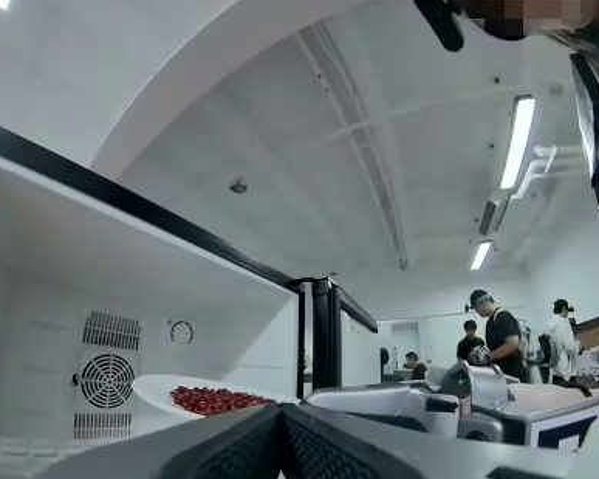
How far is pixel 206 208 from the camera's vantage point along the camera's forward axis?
3.54m

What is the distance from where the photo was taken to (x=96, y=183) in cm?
14.1

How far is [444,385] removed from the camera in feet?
0.46

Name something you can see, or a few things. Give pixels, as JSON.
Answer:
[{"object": "plate", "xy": [163, 392]}]

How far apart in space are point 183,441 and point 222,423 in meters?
0.02

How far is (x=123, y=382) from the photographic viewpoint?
0.777ft

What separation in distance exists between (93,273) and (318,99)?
2567 mm

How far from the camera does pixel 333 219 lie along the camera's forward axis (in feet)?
13.08

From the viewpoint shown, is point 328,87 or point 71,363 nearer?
point 71,363

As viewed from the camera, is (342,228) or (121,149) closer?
(121,149)

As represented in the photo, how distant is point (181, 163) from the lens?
109.96 inches

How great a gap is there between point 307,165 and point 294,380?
9.801ft

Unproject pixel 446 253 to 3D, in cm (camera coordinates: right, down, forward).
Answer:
(327.7, 19.2, 488.5)

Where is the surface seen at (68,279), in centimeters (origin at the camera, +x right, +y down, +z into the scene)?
(-29.5, 3.5, 21.6)

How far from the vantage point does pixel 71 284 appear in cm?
22.7

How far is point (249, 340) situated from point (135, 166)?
331.4 cm

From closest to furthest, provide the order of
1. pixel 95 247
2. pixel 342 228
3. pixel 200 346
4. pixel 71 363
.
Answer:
pixel 95 247 < pixel 71 363 < pixel 200 346 < pixel 342 228

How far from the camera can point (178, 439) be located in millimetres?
54
